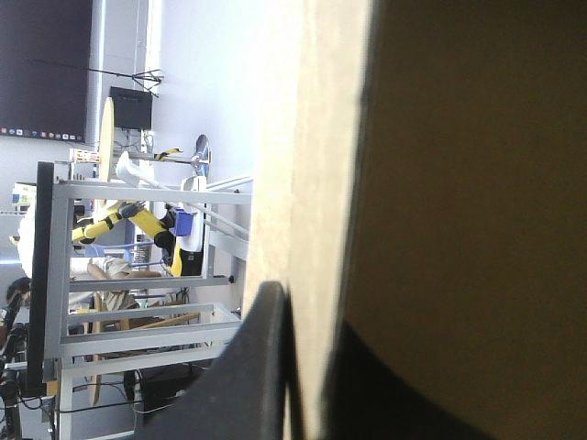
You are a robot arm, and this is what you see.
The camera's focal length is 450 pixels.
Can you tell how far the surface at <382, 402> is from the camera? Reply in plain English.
Relative to the camera, the surface at <382, 402> sits at a depth of 0.07 m.

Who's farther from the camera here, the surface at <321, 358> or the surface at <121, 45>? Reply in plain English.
Of the surface at <321, 358> and the surface at <121, 45>, the one sitting further away is the surface at <121, 45>.

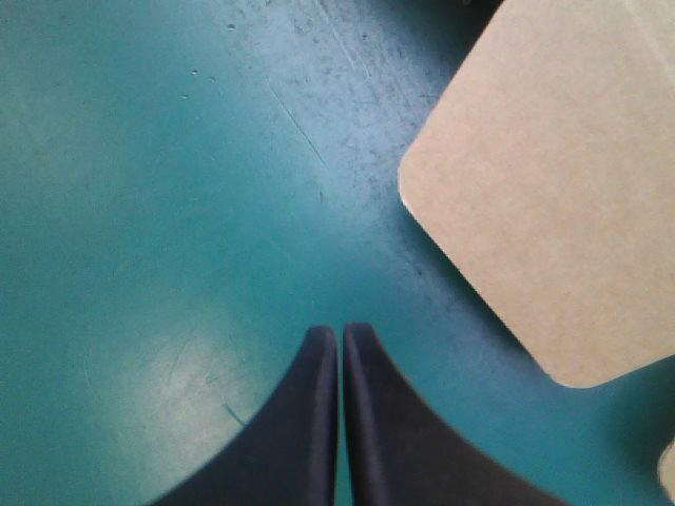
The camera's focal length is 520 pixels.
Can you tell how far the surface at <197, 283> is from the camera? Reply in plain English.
Relative to the camera, the surface at <197, 283> sits at a depth of 0.27 m.

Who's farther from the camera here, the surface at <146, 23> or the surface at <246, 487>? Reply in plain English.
Of the surface at <146, 23> and the surface at <246, 487>, the one sitting further away is the surface at <146, 23>.

